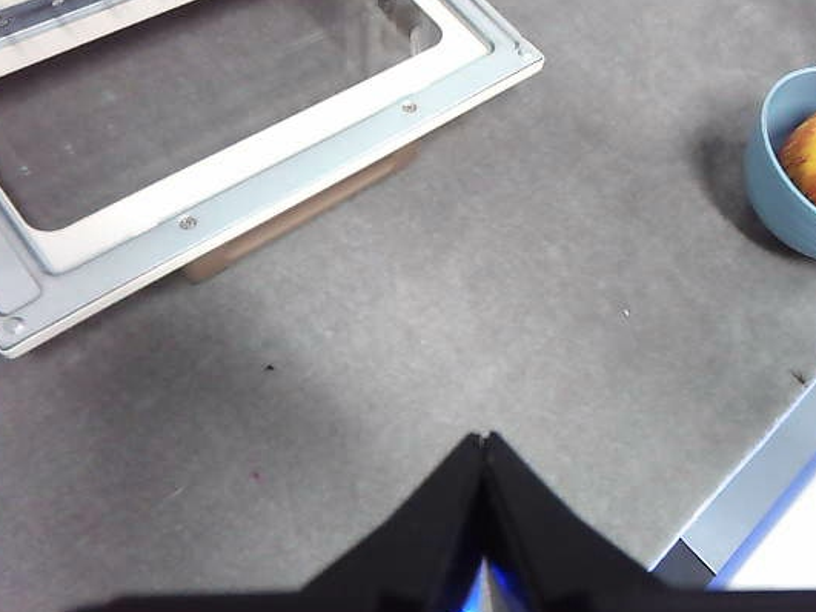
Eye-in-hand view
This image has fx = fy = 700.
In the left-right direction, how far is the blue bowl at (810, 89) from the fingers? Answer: I'd say 0.191 metres right.
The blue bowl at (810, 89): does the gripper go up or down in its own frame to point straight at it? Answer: Move the gripper up.
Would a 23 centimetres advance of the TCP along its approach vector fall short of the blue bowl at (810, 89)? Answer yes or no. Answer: Yes
